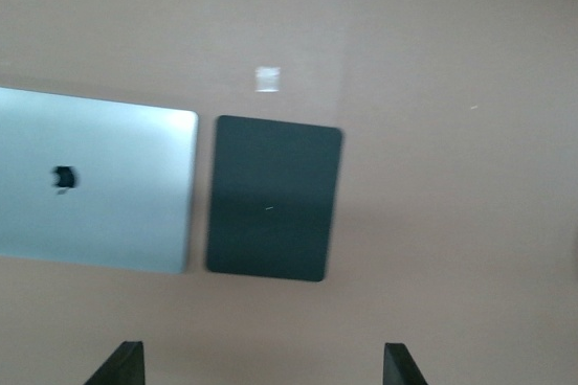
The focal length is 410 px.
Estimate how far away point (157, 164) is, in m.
0.504
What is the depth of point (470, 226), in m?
0.548
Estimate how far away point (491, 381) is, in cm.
59.1
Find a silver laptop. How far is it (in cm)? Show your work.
Position in the image: (71, 179)
Edge pixels: (60, 260), (76, 98)
Size in the image = √((76 - 60)² + (260 - 98)²) = 163 px
Real size ≈ 20.8 cm
Depth = focal length · real size / size in the image = 410 · 20.8 / 163 = 52.3 cm
